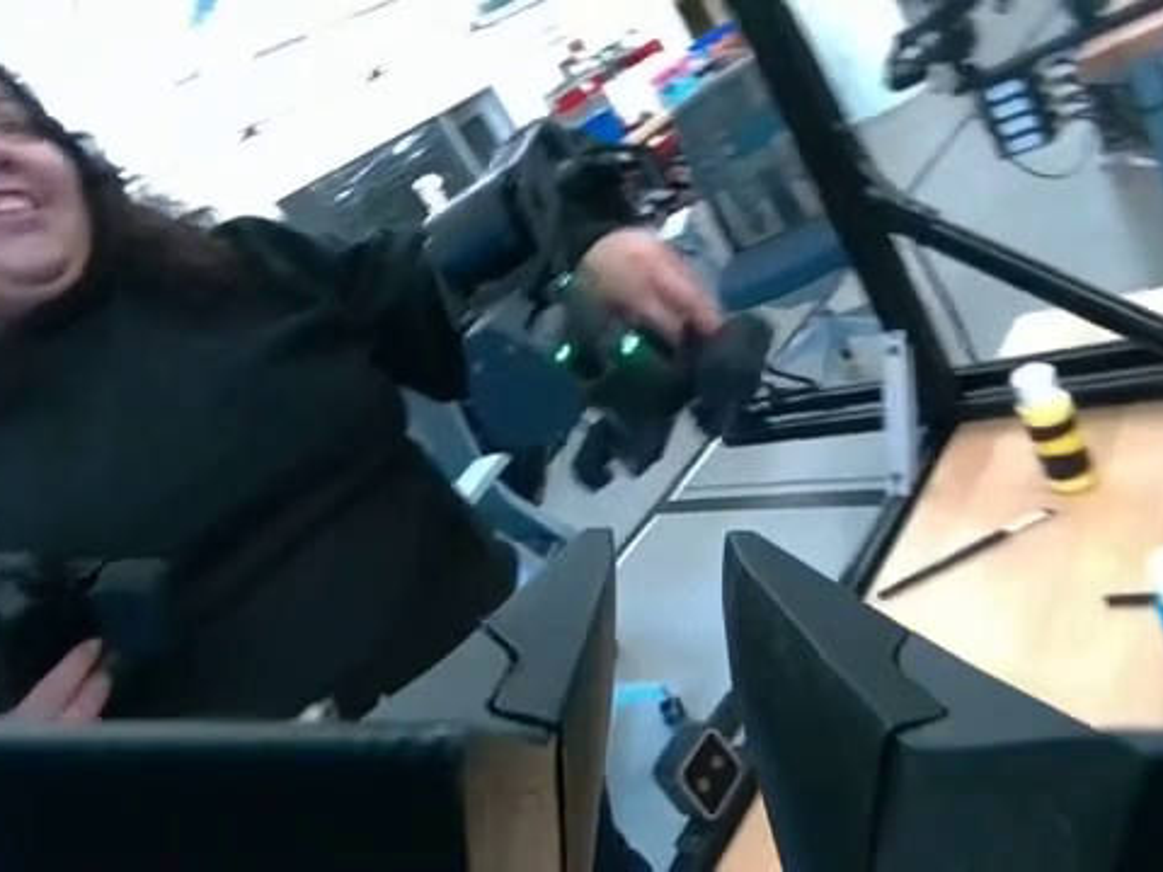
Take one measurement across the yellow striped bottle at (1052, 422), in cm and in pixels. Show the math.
Physical size ≈ 10.5 cm
Opposite edges: (1027, 364), (1082, 490)
Apparent size = √((1082 − 1027)² + (490 − 364)²) = 137 px
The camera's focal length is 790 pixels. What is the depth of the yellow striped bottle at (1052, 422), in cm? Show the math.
Depth = focal length × physical size / apparent size = 790 × 10.5 / 137 = 60.5 cm
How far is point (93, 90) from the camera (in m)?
3.716
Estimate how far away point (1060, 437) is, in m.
0.566
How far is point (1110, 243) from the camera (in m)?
2.532
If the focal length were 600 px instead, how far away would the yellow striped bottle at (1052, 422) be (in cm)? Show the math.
Depth = focal length × physical size / apparent size = 600 × 10.5 / 137 = 46.0 cm
